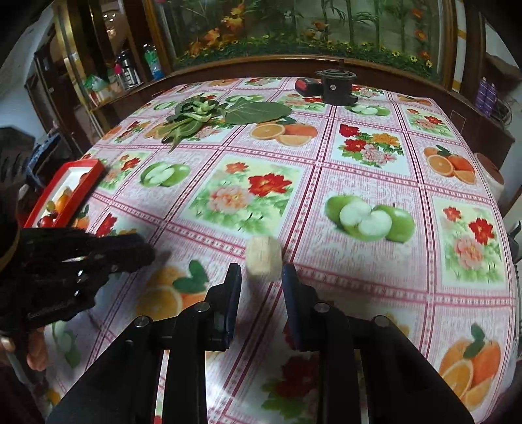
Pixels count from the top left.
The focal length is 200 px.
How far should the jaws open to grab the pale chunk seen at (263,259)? 2.5 centimeters
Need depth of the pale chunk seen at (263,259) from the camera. 13.2 centimeters
